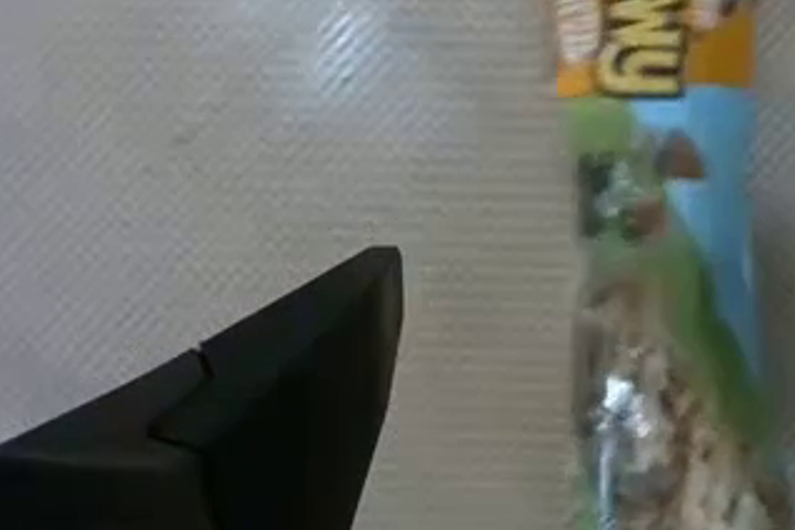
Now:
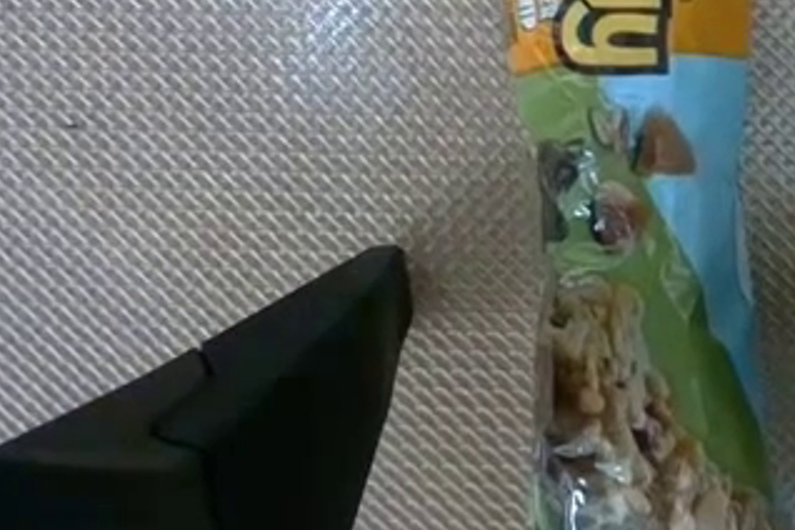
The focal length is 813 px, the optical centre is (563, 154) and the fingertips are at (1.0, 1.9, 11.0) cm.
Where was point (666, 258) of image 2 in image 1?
[683, 251]
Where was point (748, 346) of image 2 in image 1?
[749, 324]
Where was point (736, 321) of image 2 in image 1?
[740, 304]
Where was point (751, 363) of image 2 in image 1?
[751, 338]
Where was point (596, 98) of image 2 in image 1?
[627, 119]
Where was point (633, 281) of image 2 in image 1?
[655, 270]
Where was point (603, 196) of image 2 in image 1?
[631, 199]
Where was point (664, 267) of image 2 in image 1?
[681, 258]
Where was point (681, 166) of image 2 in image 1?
[696, 175]
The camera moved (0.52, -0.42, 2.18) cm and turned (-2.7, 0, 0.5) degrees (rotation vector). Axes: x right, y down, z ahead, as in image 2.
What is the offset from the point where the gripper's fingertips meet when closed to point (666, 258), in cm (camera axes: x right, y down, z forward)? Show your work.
Same point in image 1: (683, 251)
Lens distortion: small
Corrected for the turn = (683, 251) rotated by (2.7, 0, -0.5) degrees = (683, 211)
Shift in y = 211 - 258 = -47 px
Pixels from centre = 211 - 154 = 57 px
Depth = (focal length * move down - pixels from centre * move ahead) / shift = (813 * (-0.42) - 57 * 2.18) / (-47) = (-341.46 - 124.26) / (-47) = -465.72 / (-47) = 9.9 cm
Right of the camera = (x - centre x) * depth / focal length = (666 - 563) * 9.9 / 813 = 1.3 cm
Down from the camera = (y - centre y) * depth / focal length = (258 - 154) * 9.9 / 813 = 1.3 cm
From the fingertips = (right, down, depth) - fingertips = (1.3, 1.3, 9.9) - (1.0, 1.9, 11.0) = (0.3, -0.6, -1.1) cm
Between the fingers? yes
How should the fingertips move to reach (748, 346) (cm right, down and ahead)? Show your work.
Same point in image 1: (749, 324)
Lens distortion: small
Corrected for the turn = (749, 324) rotated by (2.7, 0, -0.5) degrees = (749, 283)
Shift in y = 283 - 346 = -63 px
Pixels from centre = 283 - 154 = 129 px
Depth = (focal length * move down - pixels from centre * move ahead) / shift = (813 * (-0.42) - 129 * 2.18) / (-63) = (-341.46 - 281.22) / (-63) = -622.68 / (-63) = 9.9 cm
Right of the camera = (x - centre x) * depth / focal length = (748 - 563) * 9.9 / 813 = 2.3 cm
Down from the camera = (y - centre y) * depth / focal length = (346 - 154) * 9.9 / 813 = 2.3 cm
From the fingertips = (right, down, depth) - fingertips = (2.3, 2.3, 9.9) - (1.0, 1.9, 11.0) = (1.3, 0.4, -1.1) cm
Between the fingers? yes
